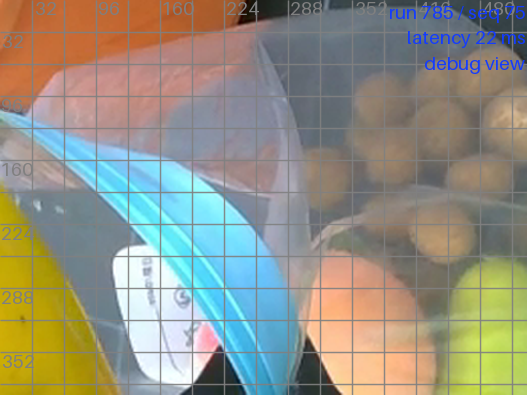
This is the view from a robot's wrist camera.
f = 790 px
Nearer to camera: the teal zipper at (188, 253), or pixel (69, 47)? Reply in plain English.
Going with the teal zipper at (188, 253).
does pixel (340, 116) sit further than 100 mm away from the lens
Yes
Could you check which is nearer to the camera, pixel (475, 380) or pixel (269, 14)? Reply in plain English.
Pixel (475, 380), I think.
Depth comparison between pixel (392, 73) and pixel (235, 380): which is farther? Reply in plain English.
I think pixel (392, 73).
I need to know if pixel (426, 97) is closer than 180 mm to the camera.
No
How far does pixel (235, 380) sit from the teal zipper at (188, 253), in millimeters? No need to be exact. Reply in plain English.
~18 mm
